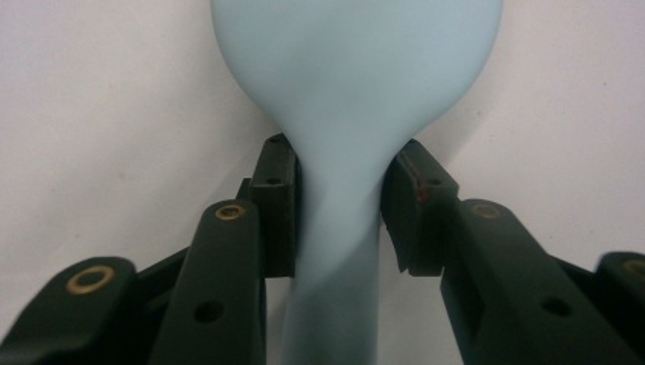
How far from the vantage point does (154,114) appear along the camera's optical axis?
0.110 meters

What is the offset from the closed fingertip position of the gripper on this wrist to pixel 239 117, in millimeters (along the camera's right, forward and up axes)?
(-33, 3, 17)

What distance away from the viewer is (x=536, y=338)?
0.146ft

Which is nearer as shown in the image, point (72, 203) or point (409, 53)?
point (409, 53)

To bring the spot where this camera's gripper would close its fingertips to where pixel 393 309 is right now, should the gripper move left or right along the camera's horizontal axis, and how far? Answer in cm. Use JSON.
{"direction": "right", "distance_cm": 1.8}

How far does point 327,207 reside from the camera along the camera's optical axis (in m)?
0.085

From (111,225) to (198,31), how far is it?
71 millimetres

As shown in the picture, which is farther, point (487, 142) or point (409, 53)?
point (487, 142)

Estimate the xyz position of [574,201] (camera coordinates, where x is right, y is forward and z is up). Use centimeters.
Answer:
(8.6, 11.2, -0.6)

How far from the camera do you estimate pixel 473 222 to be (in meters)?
0.069

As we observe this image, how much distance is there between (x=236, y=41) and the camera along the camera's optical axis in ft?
0.244

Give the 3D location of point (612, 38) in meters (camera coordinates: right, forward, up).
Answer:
(0.104, 0.118, 0.052)

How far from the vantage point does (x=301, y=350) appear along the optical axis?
87 mm

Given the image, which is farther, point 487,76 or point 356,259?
point 487,76

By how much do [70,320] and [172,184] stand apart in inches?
2.54

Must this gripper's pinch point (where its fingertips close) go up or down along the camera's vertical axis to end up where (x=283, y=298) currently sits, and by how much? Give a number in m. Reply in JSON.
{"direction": "down", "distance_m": 0.041}

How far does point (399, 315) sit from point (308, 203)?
0.052 m

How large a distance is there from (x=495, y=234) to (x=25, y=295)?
0.138 m

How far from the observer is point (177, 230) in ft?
0.353

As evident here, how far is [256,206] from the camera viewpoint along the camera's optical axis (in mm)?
76

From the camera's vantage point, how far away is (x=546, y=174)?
4.44 inches

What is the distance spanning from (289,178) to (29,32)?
0.359 feet

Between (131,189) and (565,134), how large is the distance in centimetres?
14.9

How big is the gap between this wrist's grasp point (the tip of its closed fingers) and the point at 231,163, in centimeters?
3.5

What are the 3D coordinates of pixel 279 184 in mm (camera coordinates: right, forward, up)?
(-10, 75, 0)
